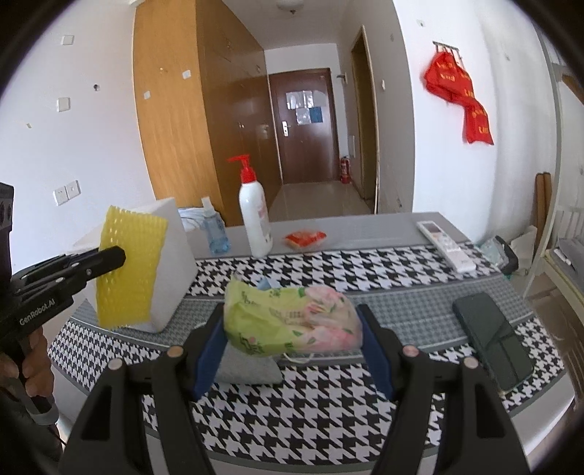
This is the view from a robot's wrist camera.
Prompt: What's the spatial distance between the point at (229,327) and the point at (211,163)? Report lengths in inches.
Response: approx. 59 inches

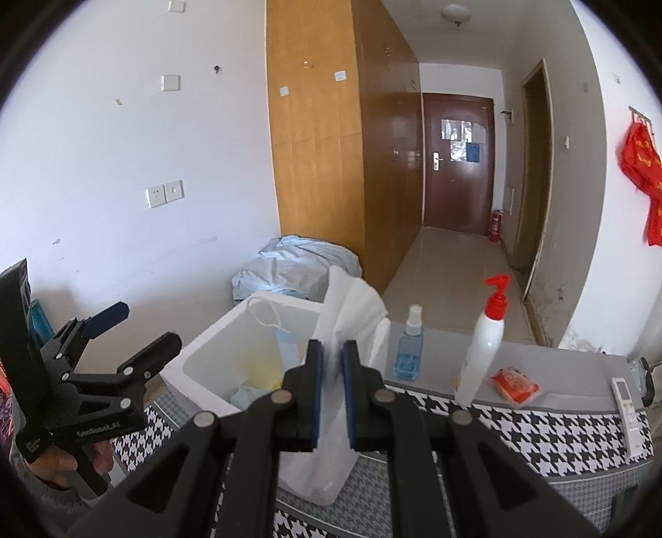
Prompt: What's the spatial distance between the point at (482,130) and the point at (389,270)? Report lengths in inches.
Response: approx. 101 inches

